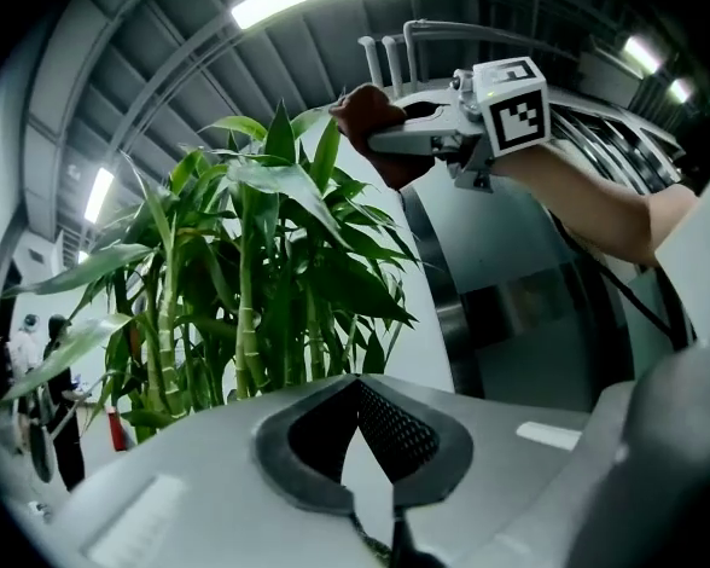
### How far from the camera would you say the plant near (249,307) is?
17.8 cm

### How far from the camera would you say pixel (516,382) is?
44.8 cm

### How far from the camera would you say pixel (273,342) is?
17.6 cm

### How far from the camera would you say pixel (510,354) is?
48.8 cm

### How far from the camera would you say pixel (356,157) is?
87.4 cm

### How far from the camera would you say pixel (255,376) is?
15.7 cm

